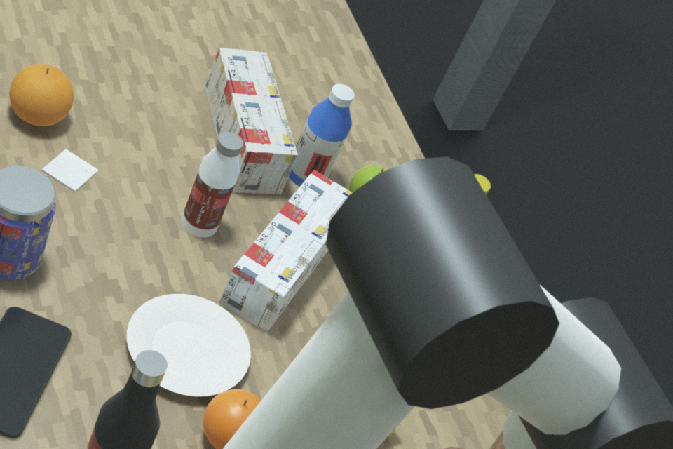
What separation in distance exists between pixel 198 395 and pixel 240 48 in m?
0.65

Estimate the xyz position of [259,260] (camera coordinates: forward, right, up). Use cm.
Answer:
(158.5, -9.2, -4.3)

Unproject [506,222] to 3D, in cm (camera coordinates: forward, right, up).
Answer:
(315.2, 40.1, 0.4)

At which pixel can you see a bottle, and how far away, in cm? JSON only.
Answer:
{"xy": [132, 408], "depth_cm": 125.5}

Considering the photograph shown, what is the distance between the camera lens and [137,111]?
1793 mm

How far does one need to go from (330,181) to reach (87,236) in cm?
31.9

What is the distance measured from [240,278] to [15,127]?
372mm

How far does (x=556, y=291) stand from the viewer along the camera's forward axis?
3048 mm

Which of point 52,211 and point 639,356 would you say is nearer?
point 639,356

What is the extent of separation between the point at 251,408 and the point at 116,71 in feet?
1.99

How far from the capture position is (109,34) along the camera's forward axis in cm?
188.1

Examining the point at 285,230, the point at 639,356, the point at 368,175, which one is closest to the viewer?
the point at 639,356

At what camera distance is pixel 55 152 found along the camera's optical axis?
5.556ft

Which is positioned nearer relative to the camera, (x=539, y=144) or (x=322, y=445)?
(x=322, y=445)

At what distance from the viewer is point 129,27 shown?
1907 millimetres

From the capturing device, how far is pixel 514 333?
30.84 inches

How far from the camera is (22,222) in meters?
1.47

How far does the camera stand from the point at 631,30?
3.92 metres
